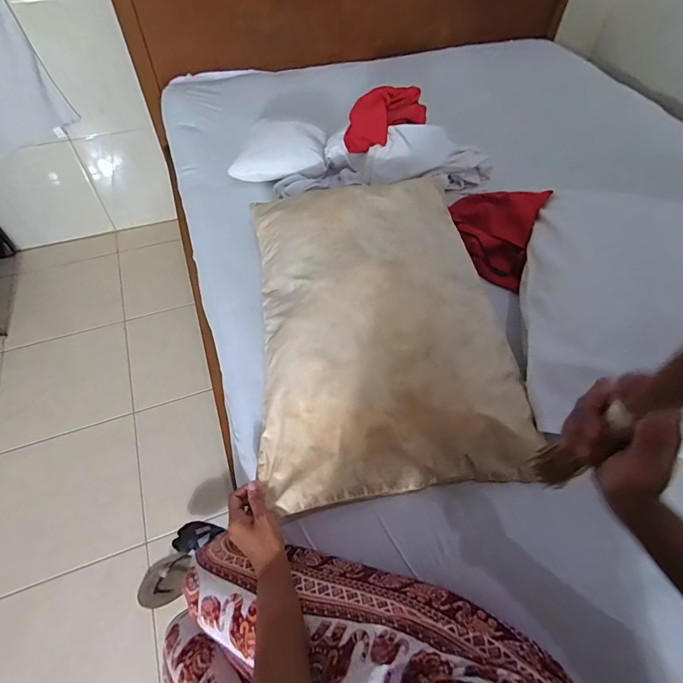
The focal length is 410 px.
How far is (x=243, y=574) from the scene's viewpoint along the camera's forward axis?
1.802ft

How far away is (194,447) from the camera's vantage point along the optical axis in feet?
4.121

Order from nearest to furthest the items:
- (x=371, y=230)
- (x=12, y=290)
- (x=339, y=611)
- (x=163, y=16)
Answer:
(x=339, y=611) → (x=371, y=230) → (x=163, y=16) → (x=12, y=290)

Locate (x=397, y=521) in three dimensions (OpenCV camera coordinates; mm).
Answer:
(81, 258, 588)

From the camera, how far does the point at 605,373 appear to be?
0.575 m

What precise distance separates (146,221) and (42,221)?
40.1 centimetres

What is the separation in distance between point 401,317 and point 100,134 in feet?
5.239

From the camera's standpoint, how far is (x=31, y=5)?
125.4 cm

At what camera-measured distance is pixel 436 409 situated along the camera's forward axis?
0.584 meters

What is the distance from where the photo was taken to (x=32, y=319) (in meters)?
1.577

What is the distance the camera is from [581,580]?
53.7 centimetres

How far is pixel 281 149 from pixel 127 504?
107.0cm

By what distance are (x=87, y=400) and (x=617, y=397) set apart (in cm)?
149.9

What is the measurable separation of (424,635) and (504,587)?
167mm

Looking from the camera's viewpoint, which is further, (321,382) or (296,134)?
(296,134)

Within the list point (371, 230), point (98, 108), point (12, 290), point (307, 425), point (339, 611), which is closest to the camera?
point (339, 611)

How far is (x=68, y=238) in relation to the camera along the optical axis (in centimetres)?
182.9

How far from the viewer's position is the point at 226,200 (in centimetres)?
100.1

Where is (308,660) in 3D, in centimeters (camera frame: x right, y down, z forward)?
(-3.6, 35.3, 45.3)

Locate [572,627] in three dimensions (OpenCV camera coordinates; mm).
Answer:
(297, 367, 524)

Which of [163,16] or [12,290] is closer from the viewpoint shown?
[163,16]

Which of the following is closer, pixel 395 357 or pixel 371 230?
pixel 395 357

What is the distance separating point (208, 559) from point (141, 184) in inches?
65.92
